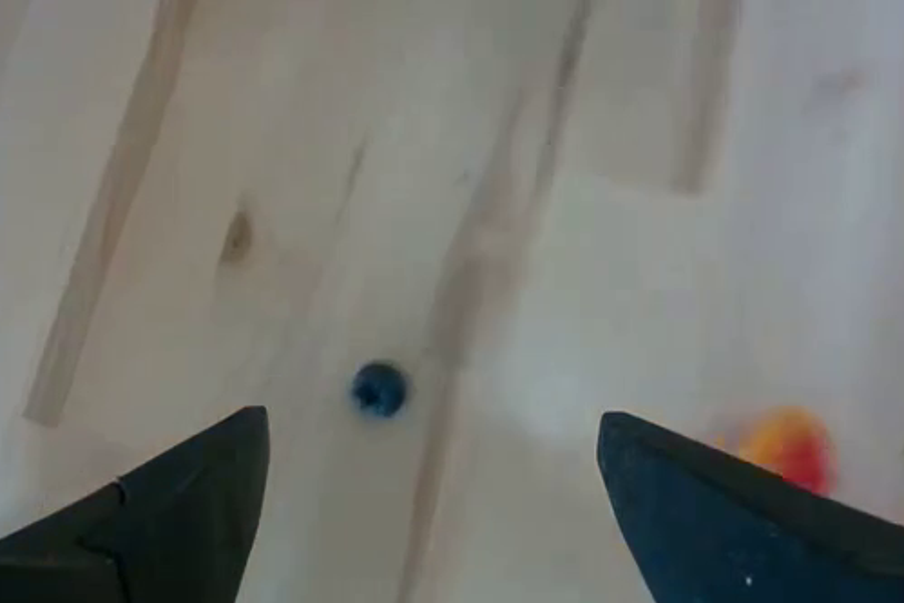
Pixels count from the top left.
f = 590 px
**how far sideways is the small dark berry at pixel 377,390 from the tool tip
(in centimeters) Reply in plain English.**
Centering the tool tip on the small dark berry at pixel 377,390 calls for a sideways translation of 1.1 centimetres left.

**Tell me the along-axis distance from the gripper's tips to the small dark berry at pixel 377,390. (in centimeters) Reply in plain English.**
The along-axis distance from the fingertips to the small dark berry at pixel 377,390 works out to 4.9 centimetres.

